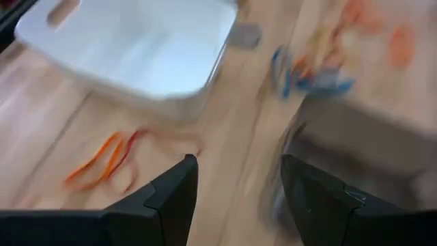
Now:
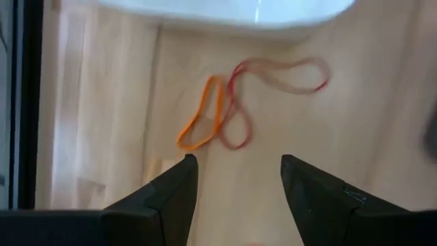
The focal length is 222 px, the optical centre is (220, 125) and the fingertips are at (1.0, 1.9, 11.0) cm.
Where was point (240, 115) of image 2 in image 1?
[129, 166]
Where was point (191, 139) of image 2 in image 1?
[81, 179]
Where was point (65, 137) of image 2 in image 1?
out of view
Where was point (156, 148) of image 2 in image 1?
[38, 185]
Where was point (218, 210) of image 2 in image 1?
out of view
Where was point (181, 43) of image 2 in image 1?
[101, 106]
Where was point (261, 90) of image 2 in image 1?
[151, 151]
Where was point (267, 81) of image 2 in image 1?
[158, 144]
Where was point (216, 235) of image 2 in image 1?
out of view
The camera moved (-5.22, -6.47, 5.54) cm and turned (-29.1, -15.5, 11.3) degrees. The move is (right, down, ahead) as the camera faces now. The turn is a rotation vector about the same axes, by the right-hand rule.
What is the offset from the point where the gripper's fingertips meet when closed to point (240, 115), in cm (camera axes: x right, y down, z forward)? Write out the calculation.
Match in image 1: (129, 166)
Lens distortion: small
Corrected for the turn = (129, 166) rotated by (29.1, 15.5, -11.3) degrees = (191, 62)
Shift in y = 62 - 115 = -53 px
Pixels from centre = 62 - 125 = -63 px
Depth = (focal length * move down - pixels from centre * move ahead) / shift = (222 * (-6.47) - (-63) * 5.54) / (-53) = (-1436.34 - (-349.02)) / (-53) = -1087.32 / (-53) = 20.5 cm
Right of the camera = (x - centre x) * depth / focal length = (240 - 220) * 20.5 / 222 = 1.8 cm
Down from the camera = (y - centre y) * depth / focal length = (115 - 125) * 20.5 / 222 = -0.9 cm
From the fingertips = (right, down, depth) - fingertips = (1.8, -0.9, 20.5) - (1.0, 1.9, 11.0) = (0.8, -2.8, 9.5) cm
Between the fingers? no
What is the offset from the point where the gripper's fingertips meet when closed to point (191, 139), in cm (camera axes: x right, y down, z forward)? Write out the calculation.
Match in image 1: (81, 179)
Lens distortion: small
Corrected for the turn = (81, 179) rotated by (29.1, 15.5, -11.3) degrees = (157, 82)
Shift in y = 82 - 139 = -57 px
Pixels from centre = 82 - 125 = -43 px
Depth = (focal length * move down - pixels from centre * move ahead) / shift = (222 * (-6.47) - (-43) * 5.54) / (-57) = (-1436.34 - (-238.22)) / (-57) = -1198.12 / (-57) = 21.0 cm
Right of the camera = (x - centre x) * depth / focal length = (191 - 220) * 21.0 / 222 = -2.7 cm
Down from the camera = (y - centre y) * depth / focal length = (139 - 125) * 21.0 / 222 = 1.3 cm
From the fingertips = (right, down, depth) - fingertips = (-2.7, 1.3, 21.0) - (1.0, 1.9, 11.0) = (-3.7, -0.6, 10.0) cm
Between the fingers? no
